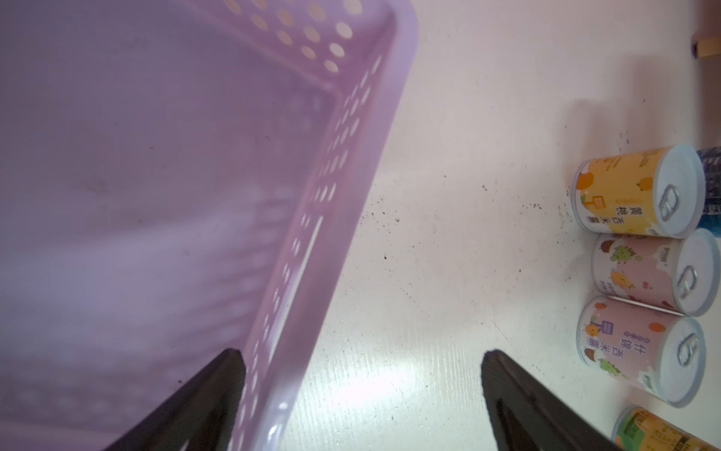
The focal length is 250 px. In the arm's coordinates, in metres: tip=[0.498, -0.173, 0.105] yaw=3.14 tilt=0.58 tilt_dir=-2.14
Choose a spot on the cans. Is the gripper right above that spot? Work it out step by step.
Cans: pixel (640, 191)
Where the gripper would land: (321, 298)
Error right in the image ≈ 0.261 m
Error up in the image ≈ 0.073 m
Image right, in the arm's axes = (cos(yaw), sin(yaw)) = (cos(3.14), sin(3.14)) = (-1.000, 0.002)
Image up, in the arm's axes = (-sin(yaw), cos(yaw)) = (-0.002, -1.000)
Move = error right * image right + error up * image up = 0.261 * (-1.000, 0.002) + 0.073 * (-0.002, -1.000) = (-0.261, -0.072) m
Target = tip + move = (0.498, -0.173) + (-0.261, -0.072) = (0.237, -0.245) m
Length of the move = sqrt((-0.261)^2 + (-0.072)^2) = 0.271 m
Lined up (within 0.02 m)? 0.271 >= 0.02, so no
